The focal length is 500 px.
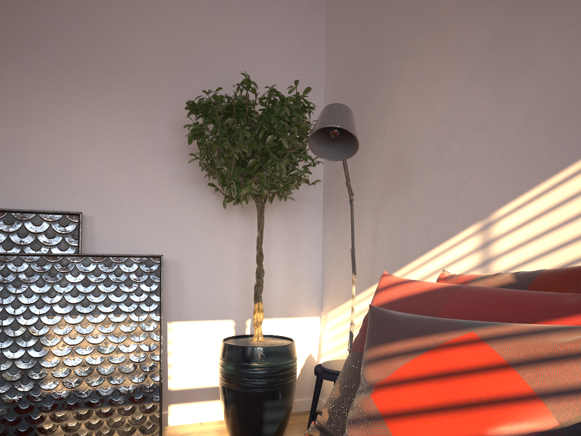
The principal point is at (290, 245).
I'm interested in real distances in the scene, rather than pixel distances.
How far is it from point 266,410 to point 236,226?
3.73 ft

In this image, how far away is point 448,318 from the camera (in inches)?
48.8

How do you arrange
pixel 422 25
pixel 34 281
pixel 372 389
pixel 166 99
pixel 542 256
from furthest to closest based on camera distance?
1. pixel 166 99
2. pixel 34 281
3. pixel 422 25
4. pixel 542 256
5. pixel 372 389

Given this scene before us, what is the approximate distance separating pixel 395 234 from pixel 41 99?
2.05 meters

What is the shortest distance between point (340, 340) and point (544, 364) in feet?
7.03

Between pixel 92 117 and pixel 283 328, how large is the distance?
172 centimetres

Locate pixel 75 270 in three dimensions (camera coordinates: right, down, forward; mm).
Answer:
(-1138, 131, 2654)

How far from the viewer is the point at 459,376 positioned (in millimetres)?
1040

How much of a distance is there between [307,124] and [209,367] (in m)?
1.57

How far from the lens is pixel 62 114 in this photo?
2.80m

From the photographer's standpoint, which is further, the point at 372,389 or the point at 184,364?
the point at 184,364

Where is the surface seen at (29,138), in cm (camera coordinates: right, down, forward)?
(-142, -58, 274)

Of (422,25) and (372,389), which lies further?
(422,25)

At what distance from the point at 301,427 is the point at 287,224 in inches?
49.6

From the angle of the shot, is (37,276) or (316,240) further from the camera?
(316,240)

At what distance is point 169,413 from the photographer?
2982 mm

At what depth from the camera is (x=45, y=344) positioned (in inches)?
101

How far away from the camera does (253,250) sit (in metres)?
3.20

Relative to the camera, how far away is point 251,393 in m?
2.61

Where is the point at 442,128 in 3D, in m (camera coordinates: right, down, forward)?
(0.68, -0.52, 2.24)

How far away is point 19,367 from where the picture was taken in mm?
2497

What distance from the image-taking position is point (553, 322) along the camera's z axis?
1.19m

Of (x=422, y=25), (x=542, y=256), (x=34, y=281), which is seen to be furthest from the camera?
(x=34, y=281)
